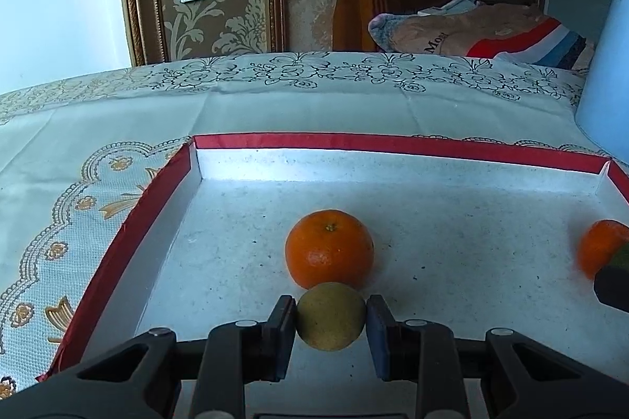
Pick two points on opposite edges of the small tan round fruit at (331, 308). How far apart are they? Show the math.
Real span ≈ 2.6 cm
Edge pixels: (330, 351), (332, 282)
Span in the image = sqrt((332 - 330)^2 + (351 - 282)^2) = 69 px
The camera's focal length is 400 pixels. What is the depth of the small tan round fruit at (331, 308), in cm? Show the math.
Depth = focal length * real span / span in the image = 400 * 2.6 / 69 = 15.1 cm
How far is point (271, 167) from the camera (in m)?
0.263
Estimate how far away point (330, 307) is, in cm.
14.3
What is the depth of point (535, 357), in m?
0.081
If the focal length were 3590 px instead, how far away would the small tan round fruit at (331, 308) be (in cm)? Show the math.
Depth = focal length * real span / span in the image = 3590 * 2.6 / 69 = 135.3 cm
